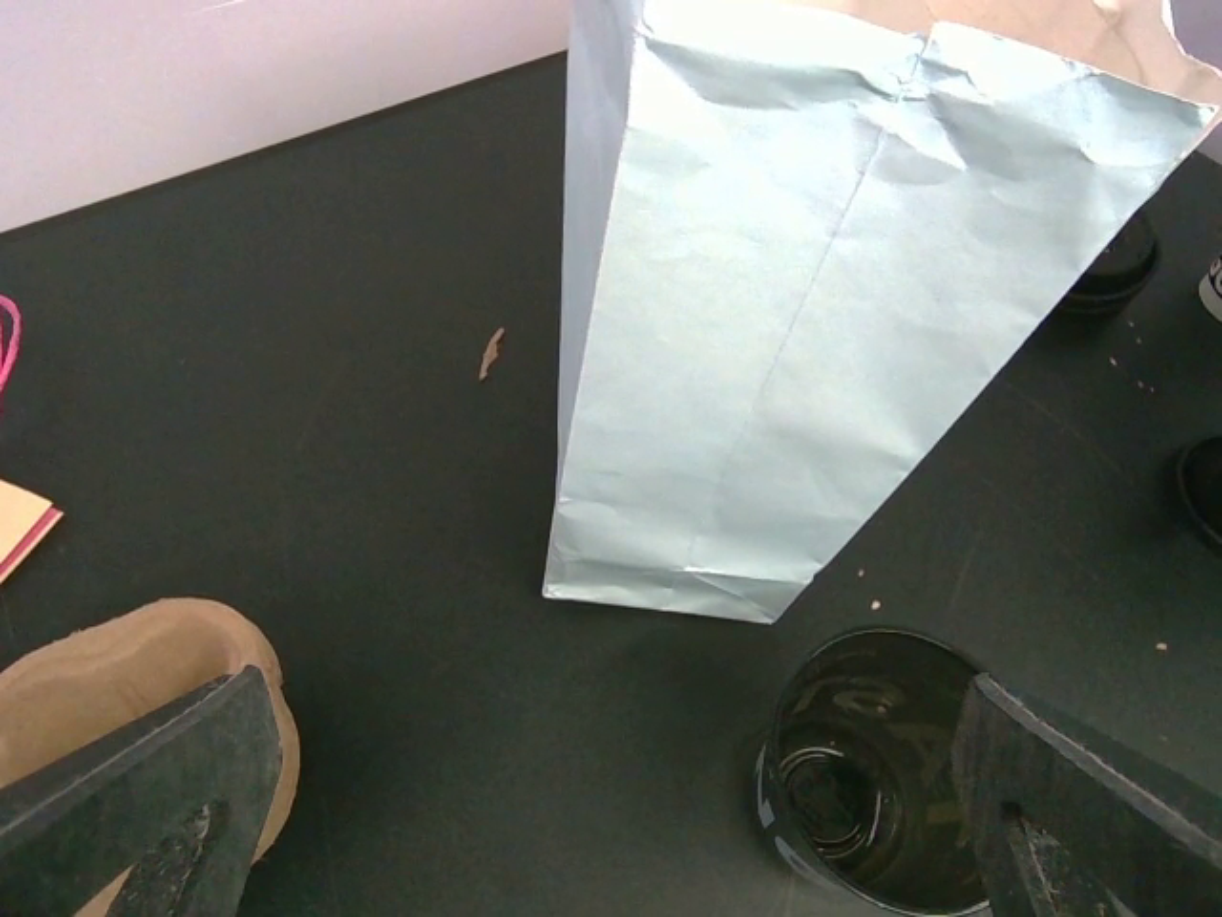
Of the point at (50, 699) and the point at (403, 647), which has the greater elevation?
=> the point at (50, 699)
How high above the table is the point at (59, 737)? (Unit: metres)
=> about 0.040 metres
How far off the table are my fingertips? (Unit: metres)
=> about 0.239 metres
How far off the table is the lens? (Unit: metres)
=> about 0.337 metres
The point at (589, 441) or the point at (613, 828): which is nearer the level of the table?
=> the point at (613, 828)
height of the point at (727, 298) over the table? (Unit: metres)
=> about 0.196 metres
